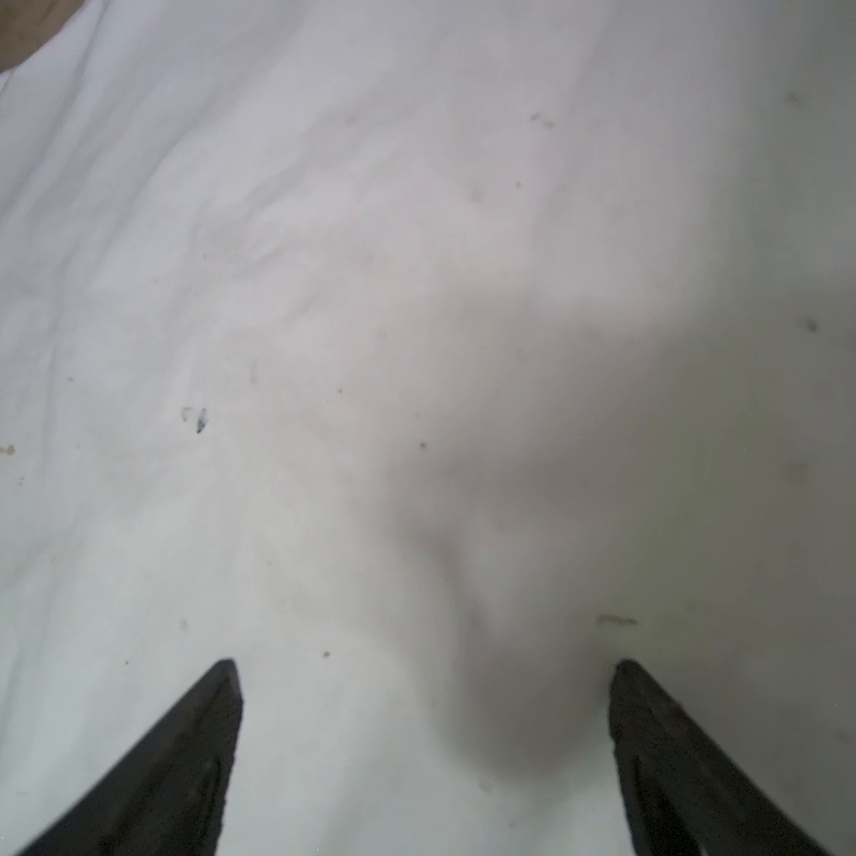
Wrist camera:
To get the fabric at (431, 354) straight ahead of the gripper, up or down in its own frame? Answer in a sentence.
In the gripper's frame, pointing straight at the fabric at (431, 354) requires the gripper to move up.
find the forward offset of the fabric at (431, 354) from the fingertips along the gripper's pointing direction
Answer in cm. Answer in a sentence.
The axial distance from the jaws to the fabric at (431, 354) is 6.6 cm.
